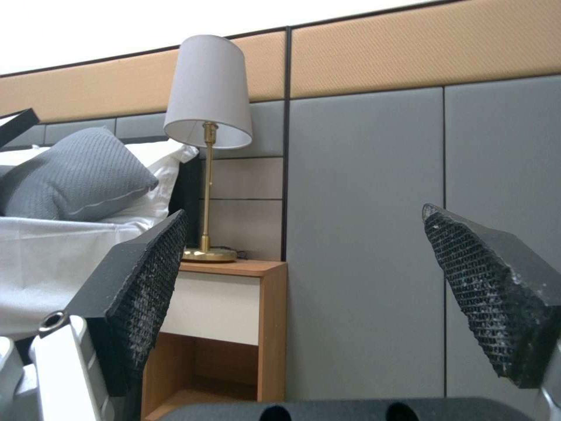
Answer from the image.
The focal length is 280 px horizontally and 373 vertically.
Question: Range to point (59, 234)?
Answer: Seen from the camera, point (59, 234) lies at a depth of 24.2 inches.

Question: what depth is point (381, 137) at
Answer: The depth of point (381, 137) is 37.6 inches.

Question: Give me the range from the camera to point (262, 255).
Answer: As far as I can tell, point (262, 255) is 43.1 inches from the camera.

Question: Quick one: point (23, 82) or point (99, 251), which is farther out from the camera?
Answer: Between point (99, 251) and point (23, 82), the more distant from the lens is point (23, 82).

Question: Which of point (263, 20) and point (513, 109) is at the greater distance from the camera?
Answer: Seen from the camera, of point (263, 20) and point (513, 109) the further one is point (263, 20).

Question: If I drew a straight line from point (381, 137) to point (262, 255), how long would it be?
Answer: Measured in 3D, the distance from point (381, 137) to point (262, 255) is 21.1 inches.

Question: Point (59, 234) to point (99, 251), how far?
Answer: Measured in 3D, the distance from point (59, 234) to point (99, 251) is 3.9 inches.

